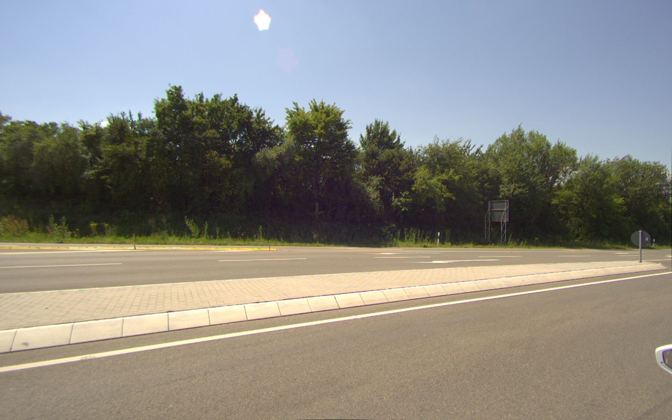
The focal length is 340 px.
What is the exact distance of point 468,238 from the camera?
107 feet

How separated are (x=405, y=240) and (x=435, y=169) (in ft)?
33.0

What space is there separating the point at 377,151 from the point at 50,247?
25274 mm

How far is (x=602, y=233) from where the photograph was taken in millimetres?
46280

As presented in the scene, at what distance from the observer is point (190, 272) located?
27.0ft

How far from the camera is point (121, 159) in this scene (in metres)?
25.7

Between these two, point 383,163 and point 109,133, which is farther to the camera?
point 383,163

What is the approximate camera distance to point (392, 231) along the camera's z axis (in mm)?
29170

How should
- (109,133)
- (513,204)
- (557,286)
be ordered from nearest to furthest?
(557,286), (109,133), (513,204)

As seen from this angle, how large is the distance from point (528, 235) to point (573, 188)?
13.3m

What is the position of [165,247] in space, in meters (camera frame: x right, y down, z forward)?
(-7.08, 1.39, 14.05)

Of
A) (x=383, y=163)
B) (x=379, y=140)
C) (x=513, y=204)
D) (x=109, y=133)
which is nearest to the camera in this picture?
(x=109, y=133)

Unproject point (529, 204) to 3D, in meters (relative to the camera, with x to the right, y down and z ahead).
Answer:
(20.48, -0.81, 36.89)

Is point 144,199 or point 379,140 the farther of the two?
point 379,140

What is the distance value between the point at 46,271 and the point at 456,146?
32176 millimetres

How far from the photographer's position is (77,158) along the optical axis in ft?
78.7

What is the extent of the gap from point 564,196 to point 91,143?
48358 millimetres

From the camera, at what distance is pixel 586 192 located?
4073cm

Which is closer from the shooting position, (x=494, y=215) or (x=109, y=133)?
(x=109, y=133)

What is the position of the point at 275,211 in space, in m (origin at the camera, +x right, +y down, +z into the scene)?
(-5.20, -0.11, 28.47)

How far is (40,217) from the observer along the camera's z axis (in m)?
22.7

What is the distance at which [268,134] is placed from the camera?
28.6 metres

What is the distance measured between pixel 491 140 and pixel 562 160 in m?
7.94
